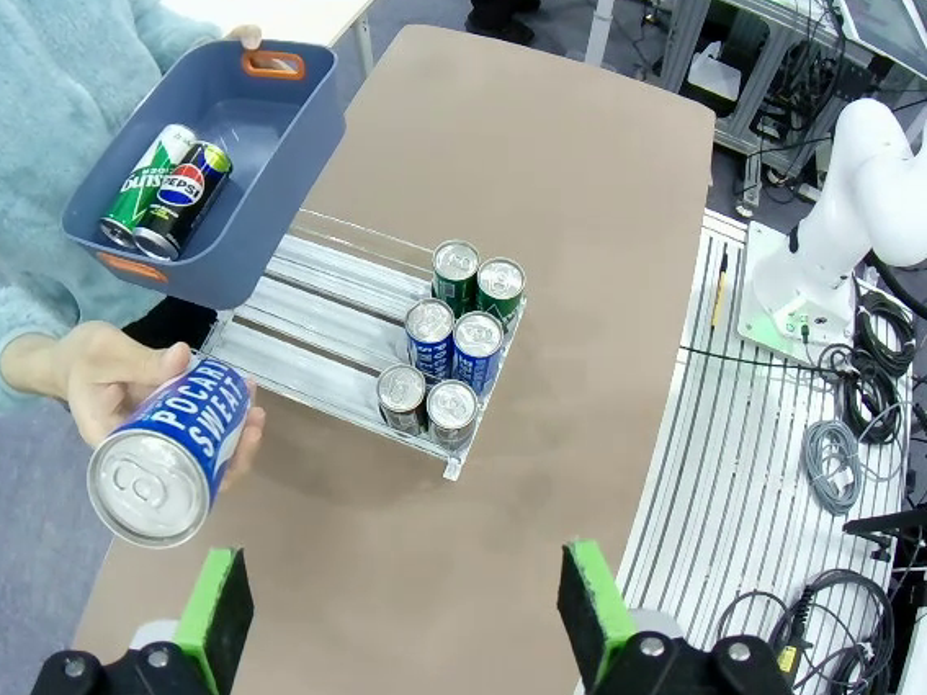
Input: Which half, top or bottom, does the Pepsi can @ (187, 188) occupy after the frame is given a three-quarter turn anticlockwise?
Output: top
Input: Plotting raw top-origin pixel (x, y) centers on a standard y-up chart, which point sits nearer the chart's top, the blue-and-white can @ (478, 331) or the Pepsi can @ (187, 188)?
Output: the blue-and-white can
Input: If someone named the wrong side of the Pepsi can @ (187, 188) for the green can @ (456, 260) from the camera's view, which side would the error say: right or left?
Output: left
